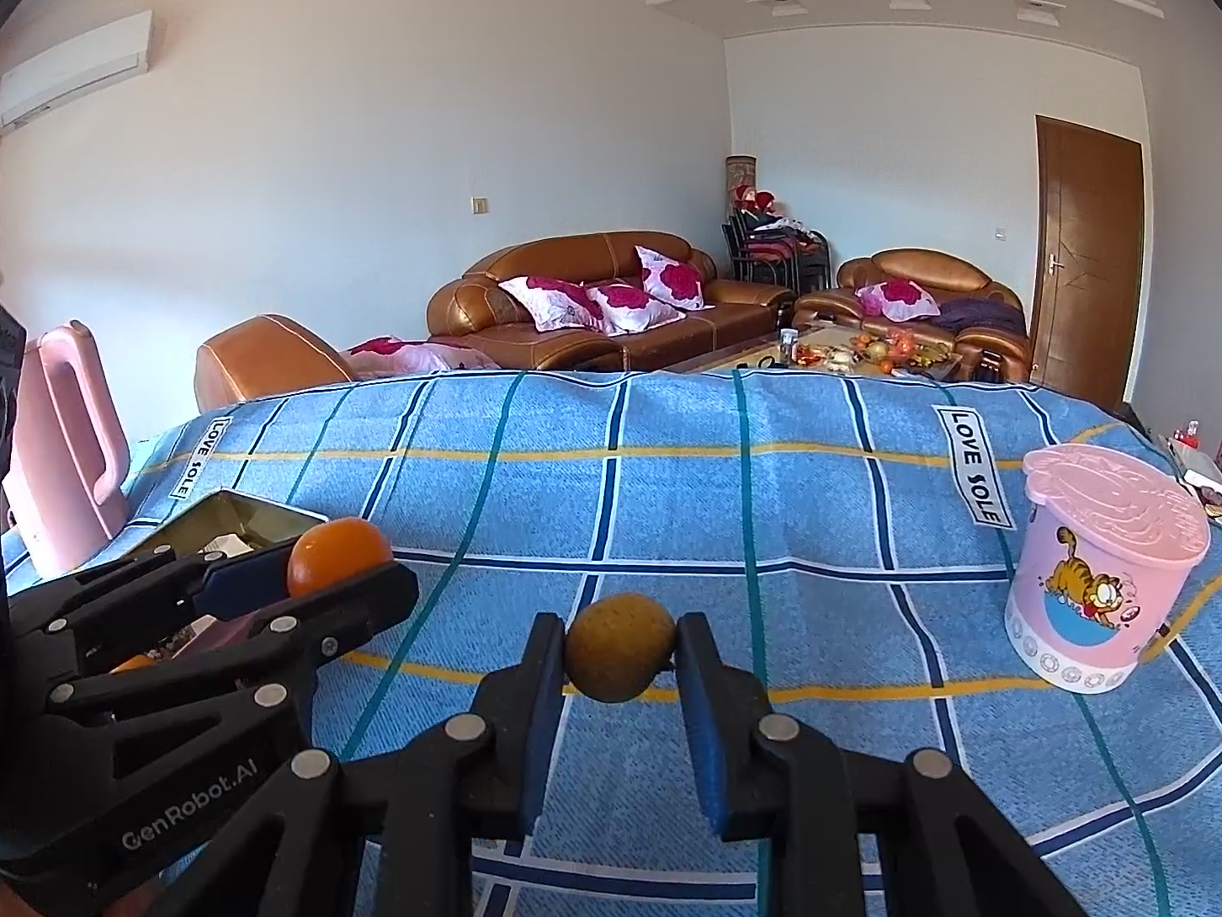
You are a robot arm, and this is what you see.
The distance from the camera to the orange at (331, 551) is 13.3 centimeters.
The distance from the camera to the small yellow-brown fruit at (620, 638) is 11.2 centimeters.
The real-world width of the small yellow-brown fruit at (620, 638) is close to 2.7 centimeters.
